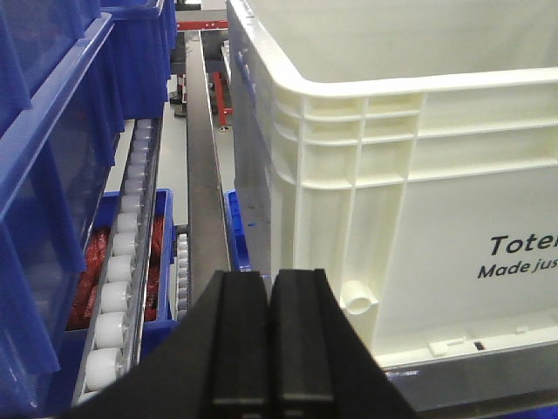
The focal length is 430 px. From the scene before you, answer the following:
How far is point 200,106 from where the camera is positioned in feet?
2.160

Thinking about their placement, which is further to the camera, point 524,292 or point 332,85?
point 524,292

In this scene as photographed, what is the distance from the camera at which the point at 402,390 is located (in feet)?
1.014

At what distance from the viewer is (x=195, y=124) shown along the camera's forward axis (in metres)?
0.605

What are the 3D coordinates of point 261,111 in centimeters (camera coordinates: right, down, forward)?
(-0.4, -4.5, 24.6)

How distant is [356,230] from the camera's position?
0.765 feet

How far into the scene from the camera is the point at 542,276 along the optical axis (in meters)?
0.292

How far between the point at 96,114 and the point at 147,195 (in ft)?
0.352

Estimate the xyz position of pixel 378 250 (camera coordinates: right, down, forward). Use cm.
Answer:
(6.3, 3.4, 24.5)

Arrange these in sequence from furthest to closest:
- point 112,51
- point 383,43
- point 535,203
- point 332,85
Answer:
point 112,51
point 383,43
point 535,203
point 332,85

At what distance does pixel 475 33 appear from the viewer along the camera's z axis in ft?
1.541

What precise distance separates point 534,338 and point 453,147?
200 millimetres

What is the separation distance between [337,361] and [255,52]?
0.194 metres

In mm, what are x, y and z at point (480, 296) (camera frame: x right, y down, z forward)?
(143, 71, 292)

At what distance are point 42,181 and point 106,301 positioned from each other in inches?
5.05

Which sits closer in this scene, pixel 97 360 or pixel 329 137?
pixel 329 137

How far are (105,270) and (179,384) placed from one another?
0.365 metres

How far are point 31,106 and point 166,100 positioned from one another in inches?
15.00

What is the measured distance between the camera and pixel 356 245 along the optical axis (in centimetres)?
24.1

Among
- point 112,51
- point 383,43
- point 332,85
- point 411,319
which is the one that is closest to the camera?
point 332,85

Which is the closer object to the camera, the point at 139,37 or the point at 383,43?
the point at 383,43

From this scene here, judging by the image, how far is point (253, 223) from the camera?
433 mm

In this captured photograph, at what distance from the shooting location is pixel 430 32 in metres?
0.457
